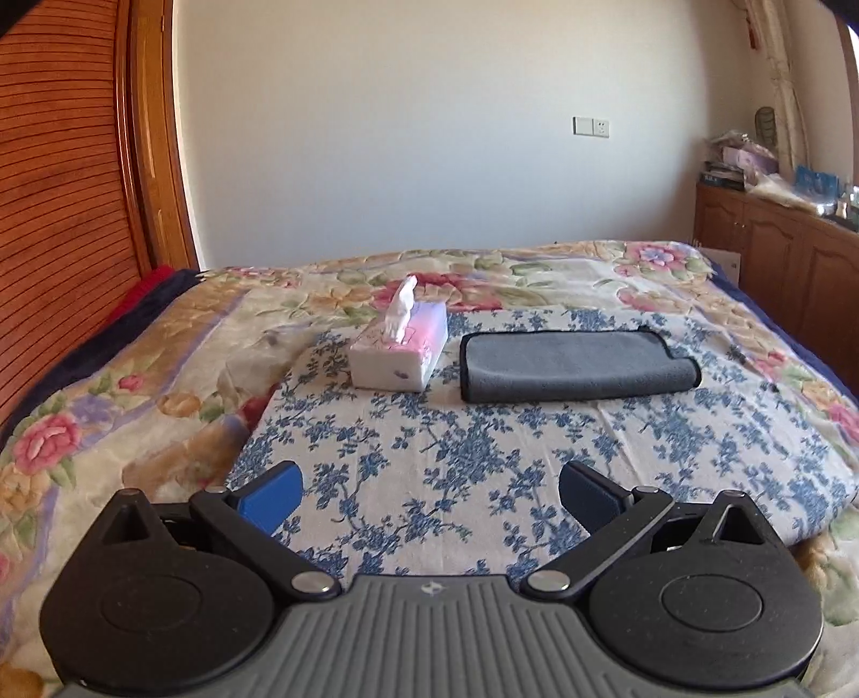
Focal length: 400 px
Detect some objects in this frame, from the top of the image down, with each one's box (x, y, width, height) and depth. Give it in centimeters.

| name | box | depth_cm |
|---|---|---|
| white wall socket | [593, 119, 17, 20] | 141.0 |
| floral bedspread | [0, 242, 859, 456] | 57.0 |
| pink white tissue pack | [348, 302, 100, 90] | 45.0 |
| blue floral cloth | [228, 307, 628, 276] | 33.3 |
| gray folded towel | [460, 328, 241, 75] | 47.6 |

